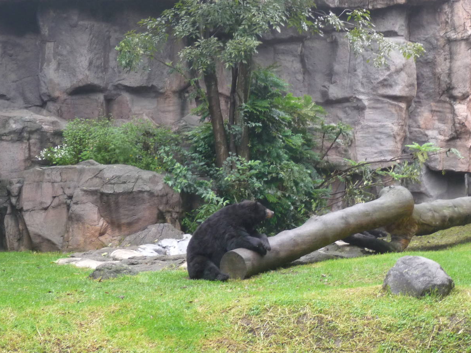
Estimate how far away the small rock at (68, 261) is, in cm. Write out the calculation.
Endpoints: (55, 260), (80, 261)
Actual span: about 36.7 cm
Apparent span = sqrt((80 - 55)^2 + (261 - 260)^2) = 25 px
Focal length: about 1050 px
Distance from the camera = focal length * actual span / apparent span = 1050 * 36.7 / 25 = 1541.4 cm
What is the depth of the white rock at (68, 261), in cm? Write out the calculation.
Endpoints: (54, 261), (80, 261)
Actual span: about 37.5 cm
Apparent span = 80 - 54 = 26 px
Distance from the camera = focal length * actual span / apparent span = 1050 * 37.5 / 26 = 1514.4 cm
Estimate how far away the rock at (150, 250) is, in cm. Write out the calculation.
Endpoints: (136, 250), (164, 250)
Actual span: about 41.3 cm
Apparent span = 164 - 136 = 28 px
Distance from the camera = focal length * actual span / apparent span = 1050 * 41.3 / 28 = 1548.8 cm
